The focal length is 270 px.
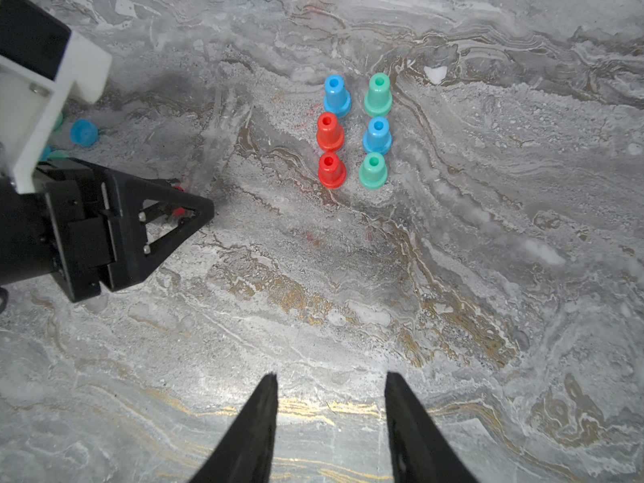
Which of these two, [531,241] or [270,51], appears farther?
[270,51]

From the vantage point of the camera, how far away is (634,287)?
20.8cm

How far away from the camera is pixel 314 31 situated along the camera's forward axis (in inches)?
10.90

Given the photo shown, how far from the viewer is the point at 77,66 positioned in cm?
14.8

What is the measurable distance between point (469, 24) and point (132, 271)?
0.349 metres

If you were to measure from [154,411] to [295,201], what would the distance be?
22.2cm

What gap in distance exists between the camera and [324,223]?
0.831 feet

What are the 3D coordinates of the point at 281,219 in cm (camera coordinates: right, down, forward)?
(-3.8, -2.0, 26.0)

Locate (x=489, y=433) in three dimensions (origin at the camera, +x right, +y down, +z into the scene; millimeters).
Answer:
(135, 143, 214)

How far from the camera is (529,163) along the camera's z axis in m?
0.231

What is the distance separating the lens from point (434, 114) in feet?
0.816

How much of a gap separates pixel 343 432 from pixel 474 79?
31.9cm

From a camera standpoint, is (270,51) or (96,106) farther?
(96,106)

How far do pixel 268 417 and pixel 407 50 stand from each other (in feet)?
0.992

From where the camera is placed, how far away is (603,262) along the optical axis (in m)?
0.213

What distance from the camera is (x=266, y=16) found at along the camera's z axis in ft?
0.943

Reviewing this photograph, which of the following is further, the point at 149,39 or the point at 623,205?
the point at 149,39

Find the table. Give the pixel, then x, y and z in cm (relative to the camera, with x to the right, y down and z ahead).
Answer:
(545,251), at (19.0, 0.8, 22.1)
